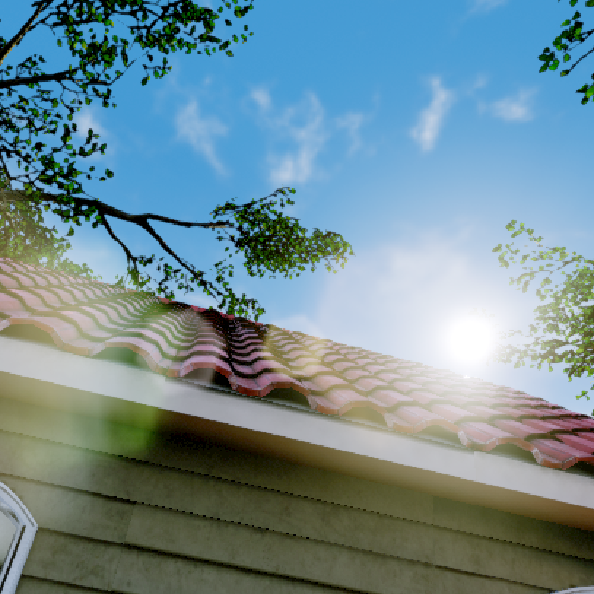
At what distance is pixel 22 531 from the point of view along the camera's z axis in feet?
7.81

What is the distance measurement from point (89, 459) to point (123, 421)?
1.01 ft

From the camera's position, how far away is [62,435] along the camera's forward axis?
2.74 metres

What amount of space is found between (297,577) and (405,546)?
2.56 ft

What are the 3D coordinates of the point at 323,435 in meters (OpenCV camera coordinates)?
(0.15, 0.85, 2.78)

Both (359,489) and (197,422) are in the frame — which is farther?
(359,489)

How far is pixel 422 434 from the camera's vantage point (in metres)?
3.09

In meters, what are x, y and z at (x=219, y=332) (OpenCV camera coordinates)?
(-0.76, 0.36, 4.45)

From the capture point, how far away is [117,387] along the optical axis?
2.55 meters

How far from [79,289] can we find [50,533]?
10.2 feet

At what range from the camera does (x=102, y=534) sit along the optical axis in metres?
2.50

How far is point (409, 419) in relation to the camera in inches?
122

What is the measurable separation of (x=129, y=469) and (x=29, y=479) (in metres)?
0.58

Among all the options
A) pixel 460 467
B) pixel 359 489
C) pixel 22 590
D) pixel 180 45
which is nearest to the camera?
pixel 22 590

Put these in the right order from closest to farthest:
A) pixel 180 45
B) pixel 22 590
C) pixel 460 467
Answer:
pixel 22 590 < pixel 460 467 < pixel 180 45

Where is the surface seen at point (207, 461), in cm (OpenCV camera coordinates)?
(-59, 110, 293)

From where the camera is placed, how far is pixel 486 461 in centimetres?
302

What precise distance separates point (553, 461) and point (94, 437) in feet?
9.80

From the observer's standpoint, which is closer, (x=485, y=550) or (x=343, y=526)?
(x=343, y=526)

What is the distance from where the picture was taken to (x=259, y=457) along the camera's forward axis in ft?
10.1

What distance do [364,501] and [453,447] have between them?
69 centimetres

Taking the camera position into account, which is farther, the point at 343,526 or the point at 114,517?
the point at 343,526

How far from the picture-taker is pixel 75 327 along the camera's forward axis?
2952mm
